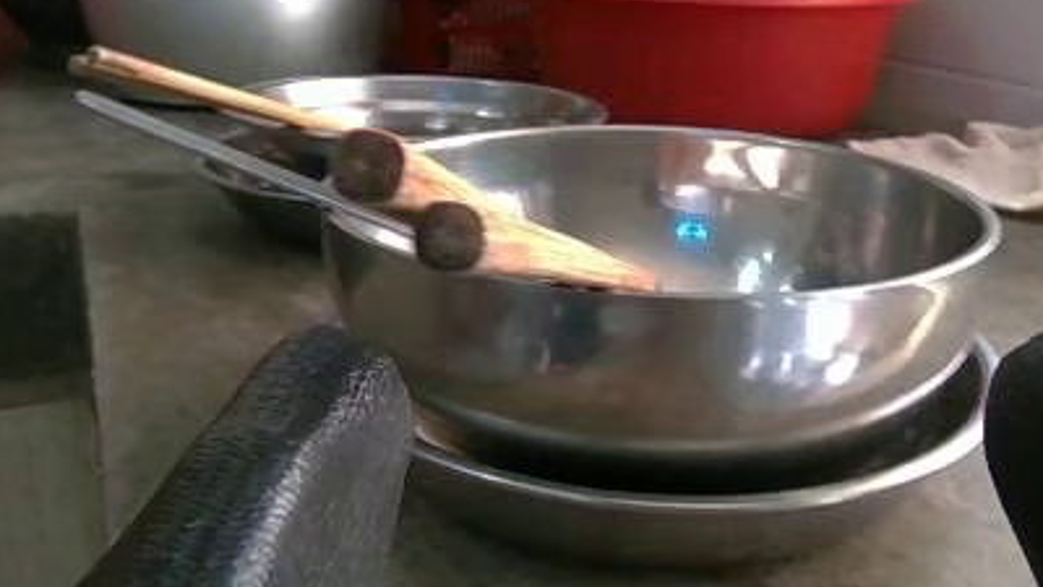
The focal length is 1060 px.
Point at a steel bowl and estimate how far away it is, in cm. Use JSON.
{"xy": [817, 267], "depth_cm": 27.3}
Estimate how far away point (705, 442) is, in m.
0.194
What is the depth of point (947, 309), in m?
0.205
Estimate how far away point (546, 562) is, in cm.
21.7
